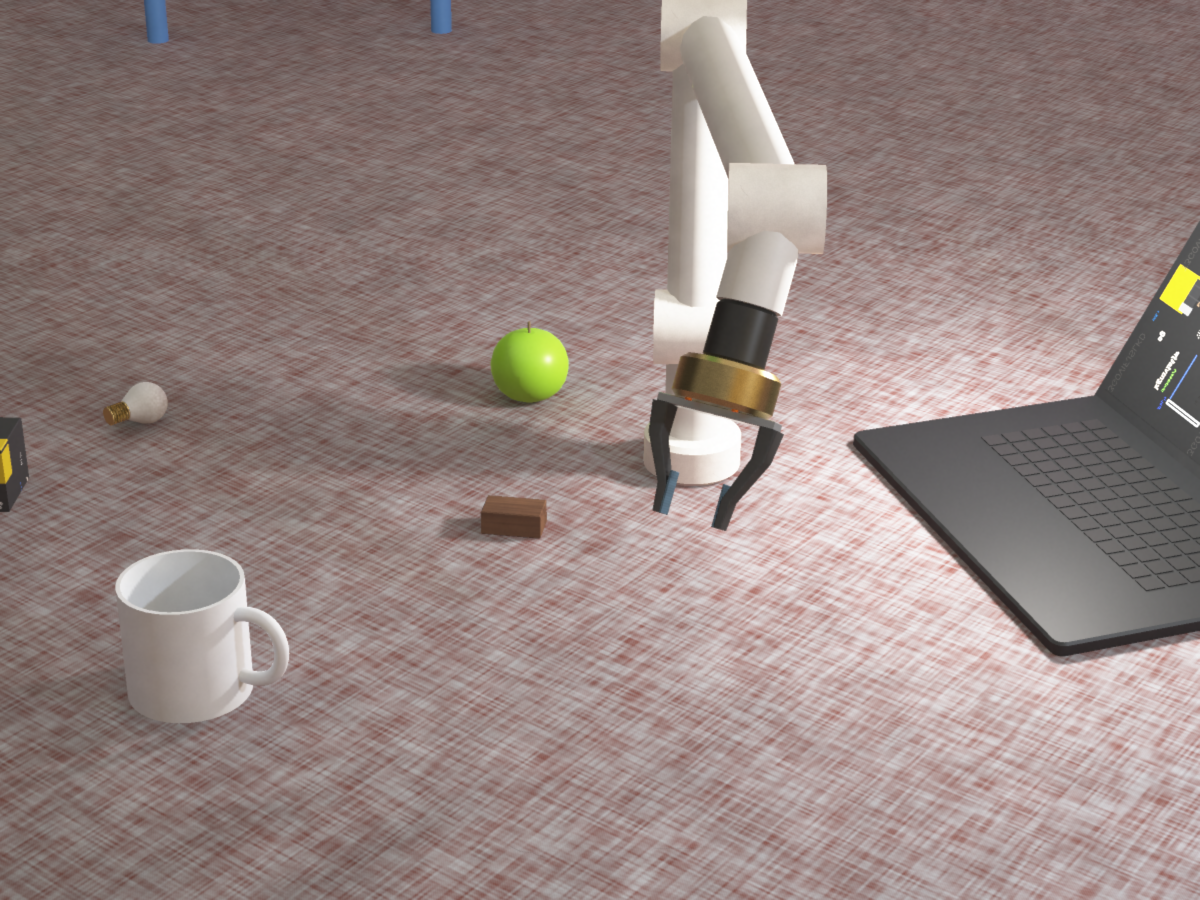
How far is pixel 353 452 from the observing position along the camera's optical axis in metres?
1.804

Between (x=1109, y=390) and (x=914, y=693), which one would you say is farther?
(x=1109, y=390)

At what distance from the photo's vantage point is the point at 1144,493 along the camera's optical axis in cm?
171.9

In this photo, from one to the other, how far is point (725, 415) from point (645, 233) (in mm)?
827

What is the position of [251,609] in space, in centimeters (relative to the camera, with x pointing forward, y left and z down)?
(143.4, 23.4, 10.7)

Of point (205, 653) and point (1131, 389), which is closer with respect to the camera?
point (205, 653)

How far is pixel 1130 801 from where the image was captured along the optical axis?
1.376m

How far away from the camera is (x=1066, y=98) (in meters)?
2.663

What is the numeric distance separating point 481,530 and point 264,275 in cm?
57.8

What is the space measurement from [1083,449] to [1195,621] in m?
0.268

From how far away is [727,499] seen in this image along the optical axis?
144.6cm

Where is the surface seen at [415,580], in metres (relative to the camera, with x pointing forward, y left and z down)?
(1.617, 0.140, 0.099)

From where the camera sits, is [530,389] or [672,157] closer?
[672,157]

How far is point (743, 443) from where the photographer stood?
182.2cm

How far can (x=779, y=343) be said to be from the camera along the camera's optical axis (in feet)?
6.577

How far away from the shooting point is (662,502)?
4.792ft

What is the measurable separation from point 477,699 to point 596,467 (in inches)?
13.93
